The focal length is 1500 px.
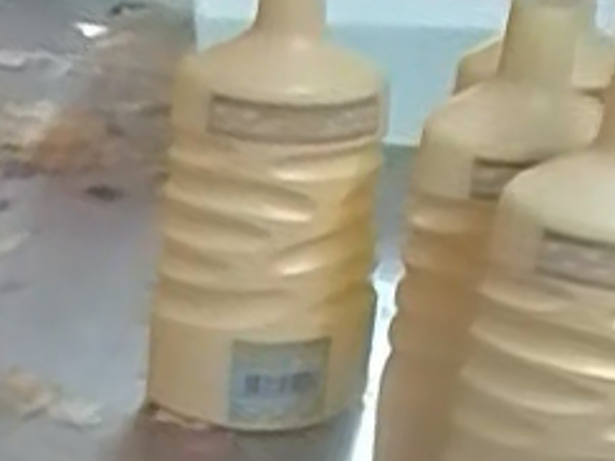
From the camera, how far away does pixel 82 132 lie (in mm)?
1092

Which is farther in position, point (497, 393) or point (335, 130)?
point (335, 130)

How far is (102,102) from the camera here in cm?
113.5

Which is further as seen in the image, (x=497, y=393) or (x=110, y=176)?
(x=110, y=176)

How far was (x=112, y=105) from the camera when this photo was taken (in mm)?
1120

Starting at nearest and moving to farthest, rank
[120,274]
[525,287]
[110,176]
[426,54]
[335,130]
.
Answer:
[525,287] < [335,130] < [120,274] < [110,176] < [426,54]

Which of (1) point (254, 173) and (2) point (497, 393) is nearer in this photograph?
(2) point (497, 393)

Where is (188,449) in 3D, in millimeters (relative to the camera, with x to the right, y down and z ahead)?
(-57, 104, 713)

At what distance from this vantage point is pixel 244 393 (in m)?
0.72

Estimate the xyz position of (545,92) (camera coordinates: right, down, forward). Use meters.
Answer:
(0.097, -0.056, 0.614)

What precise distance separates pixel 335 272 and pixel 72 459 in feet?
0.49

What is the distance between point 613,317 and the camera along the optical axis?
1.863 ft

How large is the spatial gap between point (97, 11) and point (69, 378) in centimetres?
61.2

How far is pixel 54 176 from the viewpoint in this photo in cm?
99.9

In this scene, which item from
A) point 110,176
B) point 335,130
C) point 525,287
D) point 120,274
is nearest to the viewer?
point 525,287

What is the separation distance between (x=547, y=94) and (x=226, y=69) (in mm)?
143

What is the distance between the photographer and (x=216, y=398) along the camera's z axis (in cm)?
72.6

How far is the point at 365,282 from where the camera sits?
2.453 ft

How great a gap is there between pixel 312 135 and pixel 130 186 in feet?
1.06

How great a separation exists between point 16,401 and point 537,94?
0.981 feet

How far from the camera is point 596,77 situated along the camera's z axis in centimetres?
68.4

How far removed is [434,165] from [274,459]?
0.544 ft

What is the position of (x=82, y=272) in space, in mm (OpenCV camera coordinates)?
(-133, 25, 881)
